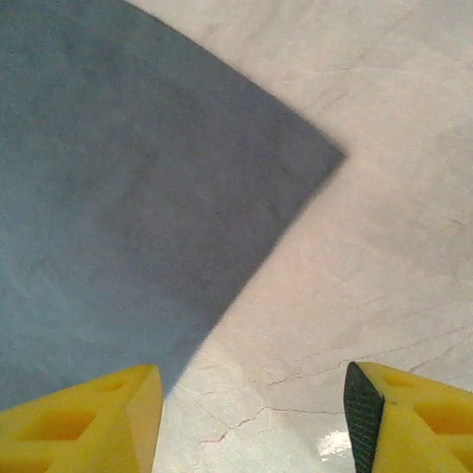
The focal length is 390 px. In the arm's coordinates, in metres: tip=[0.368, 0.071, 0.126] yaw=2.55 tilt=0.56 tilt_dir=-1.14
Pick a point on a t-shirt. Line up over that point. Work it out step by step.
T-shirt: at (65, 177)
Going straight down, the gripper lands at: (360, 271)
Offset right in the picture ≈ -0.213 m
Offset up in the picture ≈ 0.047 m
Picture right, in the arm's axes = (cos(yaw), sin(yaw)) = (cos(2.55), sin(2.55)) = (-0.830, 0.558)
Picture up, in the arm's axes = (-sin(yaw), cos(yaw)) = (-0.558, -0.830)
Move = offset right × picture right + offset up × picture up = -0.213 × (-0.830, 0.558) + 0.047 × (-0.558, -0.830) = (0.151, -0.158) m
Goal = tip + move = (0.368, 0.071) + (0.151, -0.158) = (0.519, -0.087) m
Distance to move = √(0.151² + (-0.158)²) = 0.219 m
Lined up before the move (within 0.02 m)? 0.219 ≥ 0.02, so no
